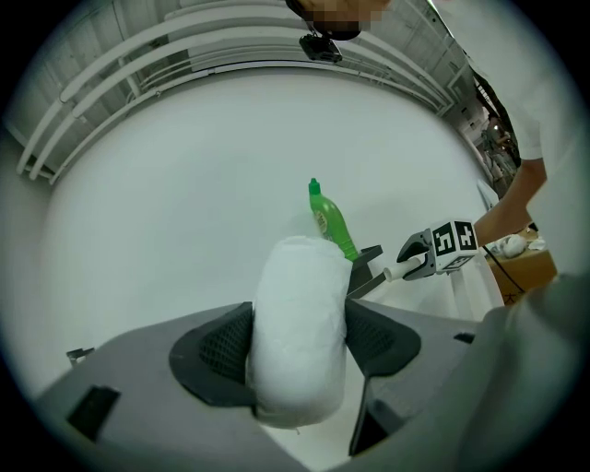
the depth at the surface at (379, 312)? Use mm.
approximately 57mm
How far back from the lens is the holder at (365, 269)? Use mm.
approximately 379mm
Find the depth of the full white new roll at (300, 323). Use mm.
approximately 66mm
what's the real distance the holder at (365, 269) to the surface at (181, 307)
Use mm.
approximately 521mm
